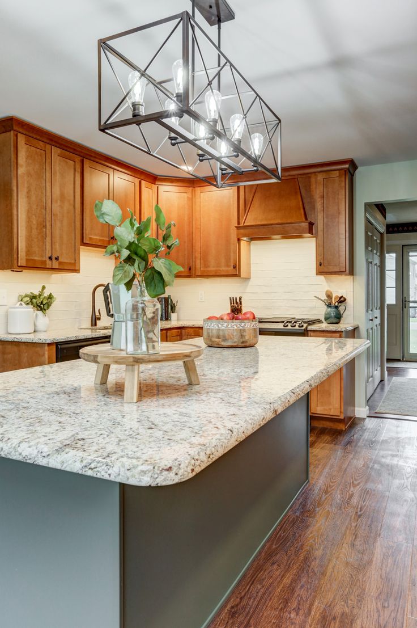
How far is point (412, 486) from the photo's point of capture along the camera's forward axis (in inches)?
111

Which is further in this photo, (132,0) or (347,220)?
(347,220)

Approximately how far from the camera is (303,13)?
83.0 inches

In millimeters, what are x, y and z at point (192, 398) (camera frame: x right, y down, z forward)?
(-43, 233, 1268)

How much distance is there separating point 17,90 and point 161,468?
2.91 meters

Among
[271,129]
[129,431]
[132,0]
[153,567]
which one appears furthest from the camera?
[271,129]

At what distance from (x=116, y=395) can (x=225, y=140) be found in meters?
1.23

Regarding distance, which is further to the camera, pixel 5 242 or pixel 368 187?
pixel 368 187

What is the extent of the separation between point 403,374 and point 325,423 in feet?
10.7

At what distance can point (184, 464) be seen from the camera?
780mm

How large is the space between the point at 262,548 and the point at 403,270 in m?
7.22

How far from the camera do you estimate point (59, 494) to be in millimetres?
1033

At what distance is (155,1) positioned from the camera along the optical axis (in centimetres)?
204

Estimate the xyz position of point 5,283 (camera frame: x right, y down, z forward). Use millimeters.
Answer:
(-1590, -236, 3605)

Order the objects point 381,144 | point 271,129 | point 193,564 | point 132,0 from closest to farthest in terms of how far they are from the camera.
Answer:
point 193,564, point 132,0, point 271,129, point 381,144

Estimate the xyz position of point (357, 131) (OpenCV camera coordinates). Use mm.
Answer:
(1147, -1403, 3541)

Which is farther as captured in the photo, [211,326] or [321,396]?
[321,396]

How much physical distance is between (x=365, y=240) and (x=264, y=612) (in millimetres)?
3721

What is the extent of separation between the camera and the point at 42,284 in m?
3.91

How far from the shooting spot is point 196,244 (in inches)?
193

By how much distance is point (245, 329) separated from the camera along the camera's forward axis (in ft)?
7.66

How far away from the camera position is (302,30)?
7.36ft

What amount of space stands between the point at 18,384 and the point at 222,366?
2.44ft
